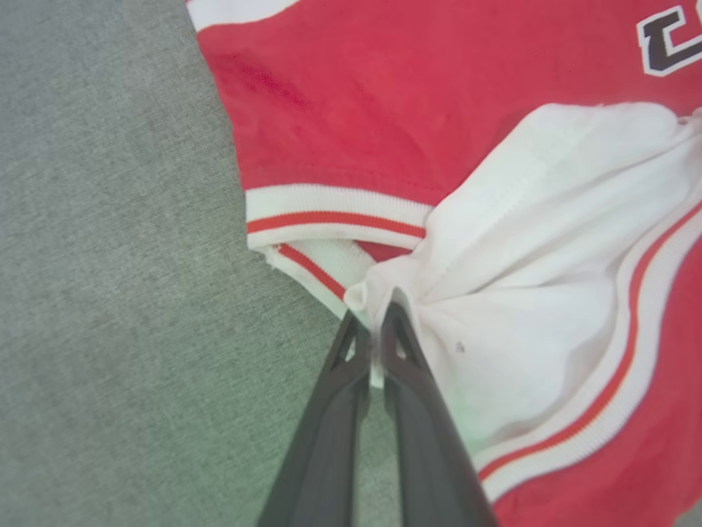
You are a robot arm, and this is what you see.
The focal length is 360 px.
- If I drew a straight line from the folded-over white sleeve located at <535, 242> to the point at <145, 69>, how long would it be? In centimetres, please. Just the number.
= 16.7
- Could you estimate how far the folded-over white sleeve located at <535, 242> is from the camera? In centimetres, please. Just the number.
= 11.5
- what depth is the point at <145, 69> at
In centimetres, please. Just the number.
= 15.0
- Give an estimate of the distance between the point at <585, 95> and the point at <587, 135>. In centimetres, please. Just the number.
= 2.4
